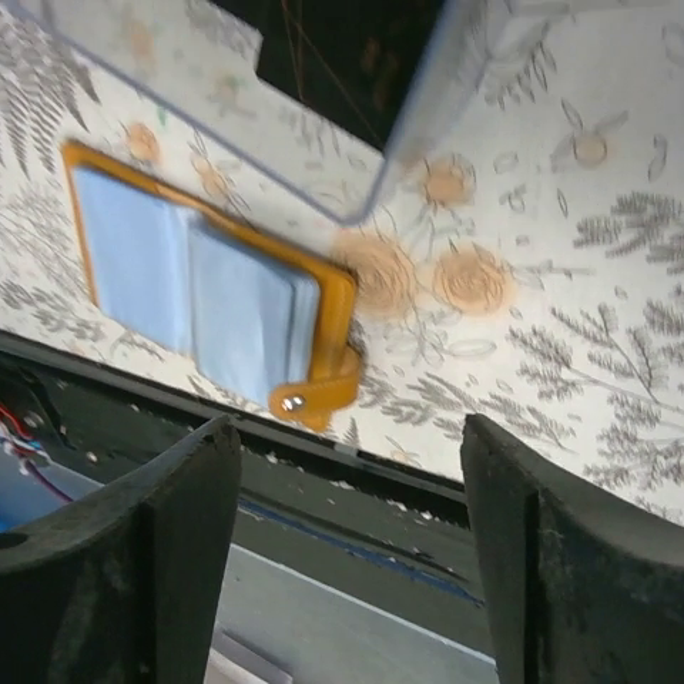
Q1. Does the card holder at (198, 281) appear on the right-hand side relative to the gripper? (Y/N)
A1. N

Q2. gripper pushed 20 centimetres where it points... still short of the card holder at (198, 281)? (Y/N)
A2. N

